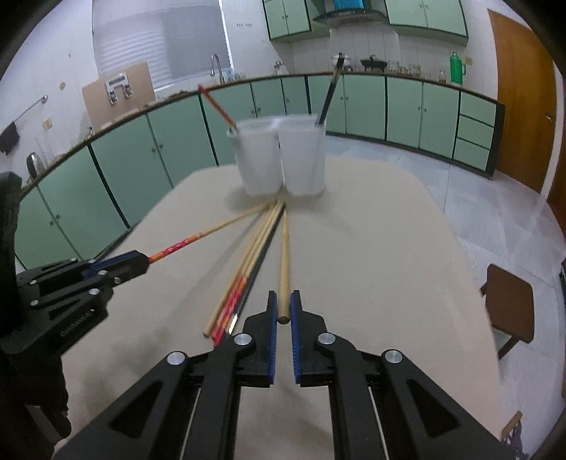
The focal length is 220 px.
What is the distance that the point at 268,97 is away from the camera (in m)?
1.708

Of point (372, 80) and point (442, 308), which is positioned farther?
point (372, 80)

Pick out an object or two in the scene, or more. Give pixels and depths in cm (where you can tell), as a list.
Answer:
- red-patterned chopstick (205,234)
- plain wooden chopstick (284,258)
- cups (279,159): 32.4 cm
- brown stool (509,304)
- table (371,265): 22.8 cm

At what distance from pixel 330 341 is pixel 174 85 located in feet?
7.521

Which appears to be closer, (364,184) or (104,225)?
(364,184)

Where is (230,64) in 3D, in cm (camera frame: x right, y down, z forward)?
(-57.6, -194.0, 175.6)

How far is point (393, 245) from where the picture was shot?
246mm

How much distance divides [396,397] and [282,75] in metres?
2.400

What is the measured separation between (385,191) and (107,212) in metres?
1.542

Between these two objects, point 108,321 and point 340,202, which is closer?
point 108,321

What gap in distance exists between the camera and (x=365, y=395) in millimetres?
46

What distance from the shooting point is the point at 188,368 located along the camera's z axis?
6.0 centimetres

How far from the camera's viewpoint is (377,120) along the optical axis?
1.814 metres

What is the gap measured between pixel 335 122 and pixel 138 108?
6.550 feet

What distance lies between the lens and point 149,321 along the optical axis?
8.12 inches

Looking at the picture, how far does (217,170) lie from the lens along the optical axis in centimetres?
49.5

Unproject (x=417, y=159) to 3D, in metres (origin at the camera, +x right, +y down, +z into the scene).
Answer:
(1.236, -0.752, 1.621)

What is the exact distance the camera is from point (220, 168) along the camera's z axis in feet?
1.640
